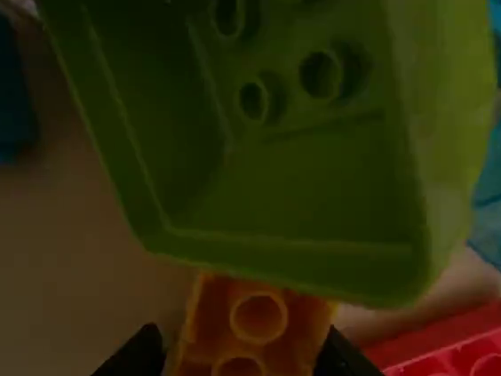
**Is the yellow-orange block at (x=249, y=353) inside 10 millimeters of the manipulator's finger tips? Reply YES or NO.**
NO

